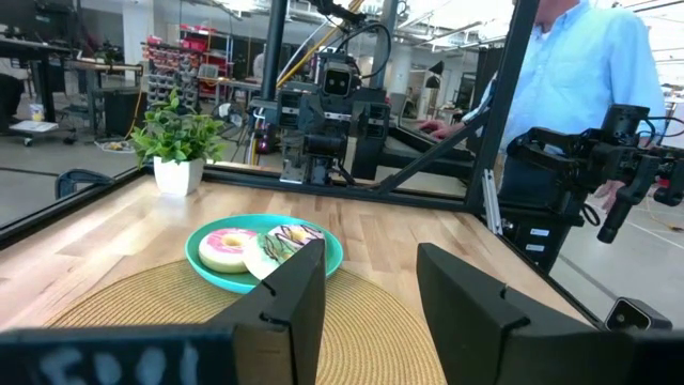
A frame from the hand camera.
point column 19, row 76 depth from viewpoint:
307.3 centimetres
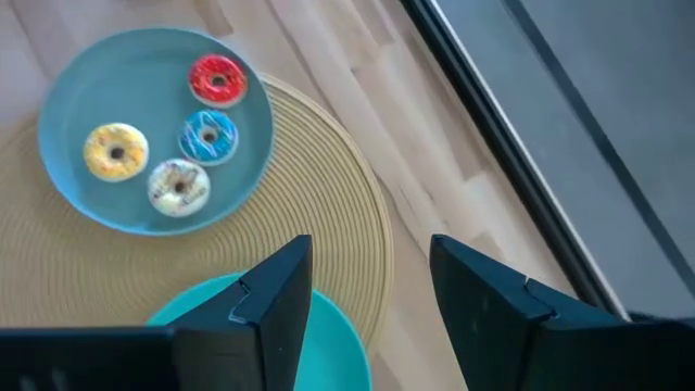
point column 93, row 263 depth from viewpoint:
28.9 centimetres
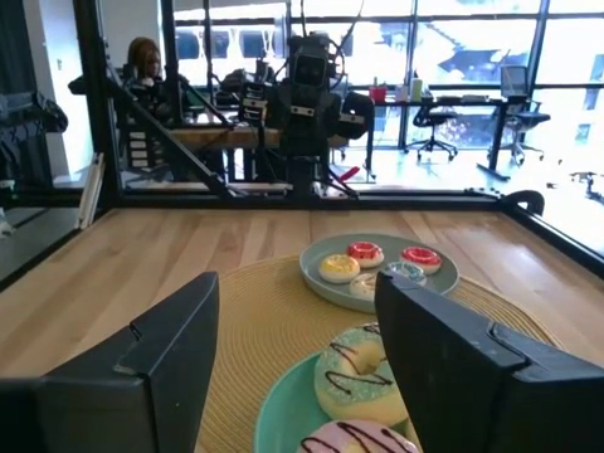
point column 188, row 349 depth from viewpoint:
7.2 centimetres
